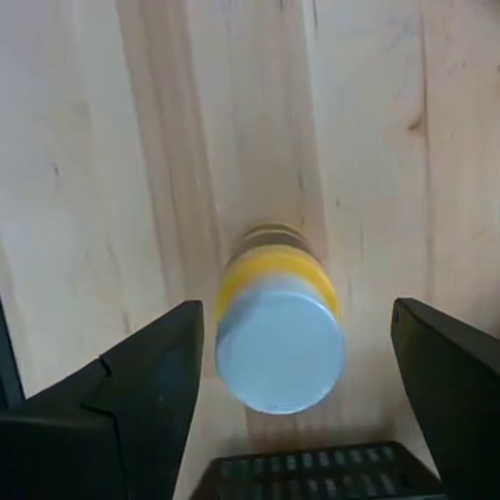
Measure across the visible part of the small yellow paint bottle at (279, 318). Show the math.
Physical span ≈ 2.7 cm
Endpoints: (214, 323), (339, 315)
Span in the image = √((339 - 214)² + (323 - 315)²) = 125 px
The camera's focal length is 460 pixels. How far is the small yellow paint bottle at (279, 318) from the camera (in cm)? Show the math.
Distance from the camera = focal length × physical span / span in the image = 460 × 2.7 / 125 = 9.9 cm
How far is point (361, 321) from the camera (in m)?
0.197
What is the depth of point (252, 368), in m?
0.094
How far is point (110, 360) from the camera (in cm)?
7.4
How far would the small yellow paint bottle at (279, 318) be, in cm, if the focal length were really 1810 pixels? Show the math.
Distance from the camera = focal length × physical span / span in the image = 1810 × 2.7 / 125 = 39.1 cm
